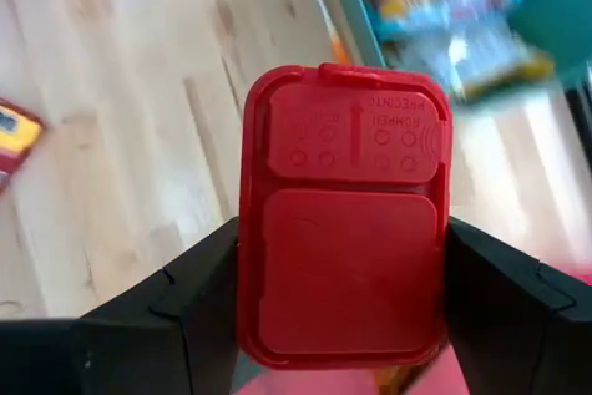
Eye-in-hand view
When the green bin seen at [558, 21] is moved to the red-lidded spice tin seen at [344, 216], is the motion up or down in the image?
Down
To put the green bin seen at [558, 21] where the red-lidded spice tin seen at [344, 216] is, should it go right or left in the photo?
Left
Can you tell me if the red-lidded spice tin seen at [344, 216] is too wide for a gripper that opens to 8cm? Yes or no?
No
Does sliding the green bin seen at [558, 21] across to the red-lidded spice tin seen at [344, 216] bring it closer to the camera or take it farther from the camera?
Closer
